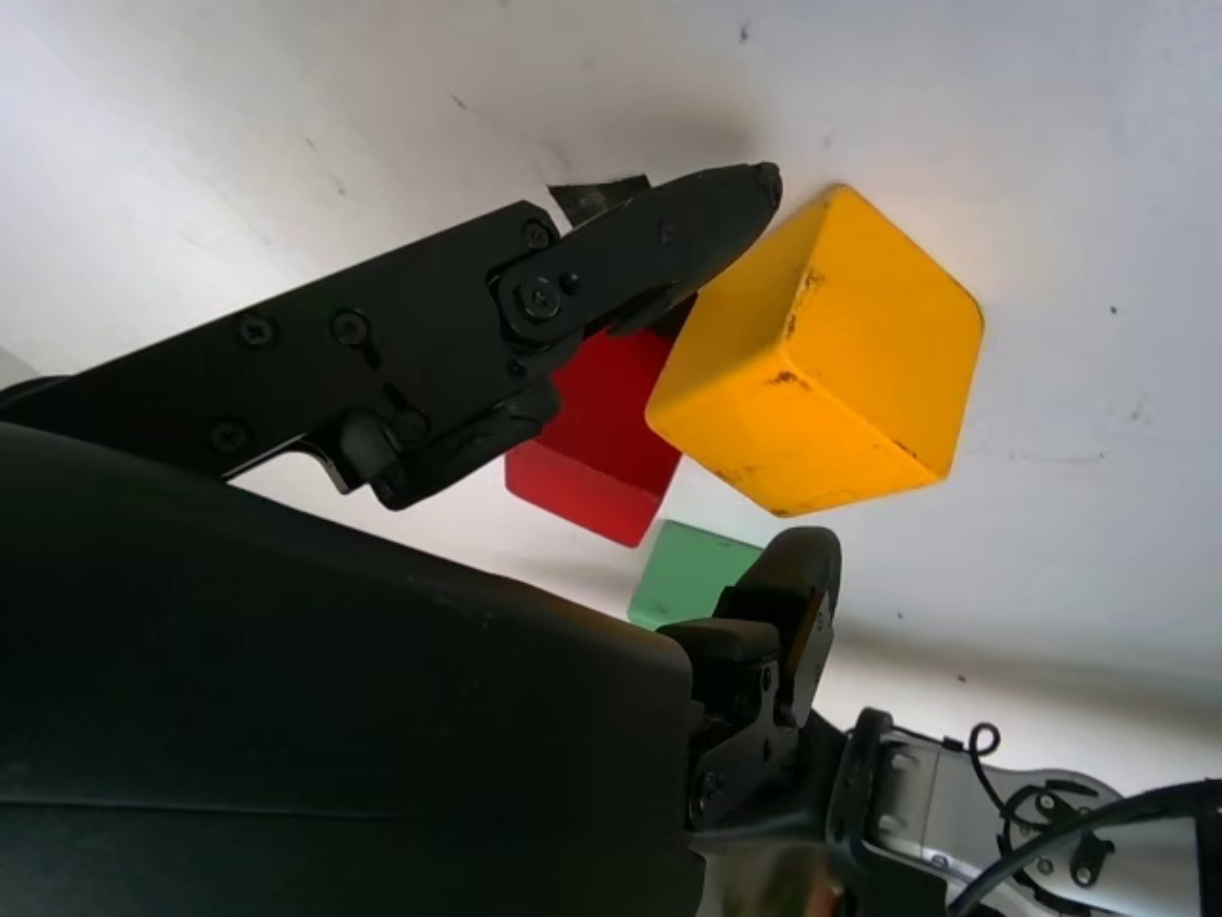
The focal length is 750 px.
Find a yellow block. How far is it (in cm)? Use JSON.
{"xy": [816, 377], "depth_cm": 13.3}
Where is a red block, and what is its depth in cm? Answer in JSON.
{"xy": [600, 469], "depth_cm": 19.5}
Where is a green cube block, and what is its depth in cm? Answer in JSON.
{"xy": [694, 564], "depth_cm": 32.6}
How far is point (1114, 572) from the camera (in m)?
0.234
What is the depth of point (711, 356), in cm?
15.5
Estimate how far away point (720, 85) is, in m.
0.148
